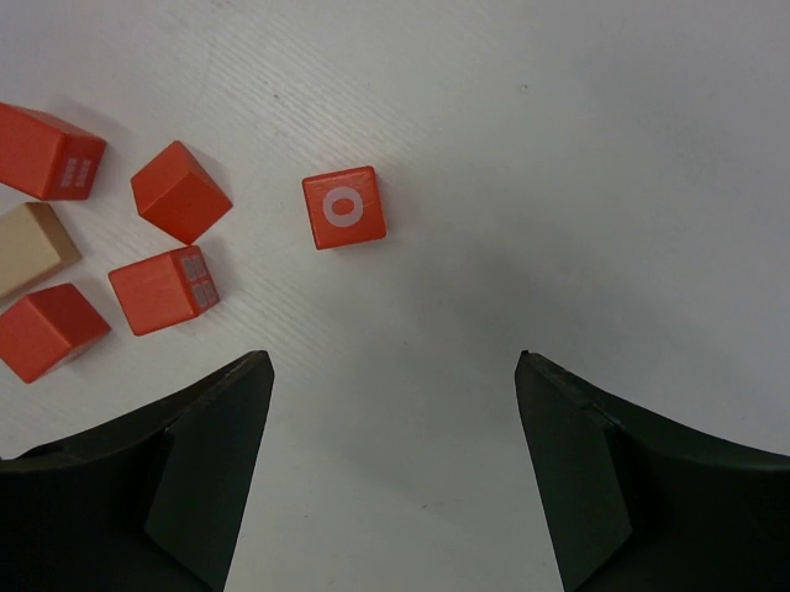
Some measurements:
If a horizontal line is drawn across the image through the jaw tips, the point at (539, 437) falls below it.
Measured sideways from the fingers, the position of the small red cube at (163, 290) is 0.095 meters left.
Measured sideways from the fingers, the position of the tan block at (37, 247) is 0.156 meters left.
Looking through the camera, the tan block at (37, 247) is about 0.212 meters away.
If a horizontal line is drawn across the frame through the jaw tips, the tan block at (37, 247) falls above it.
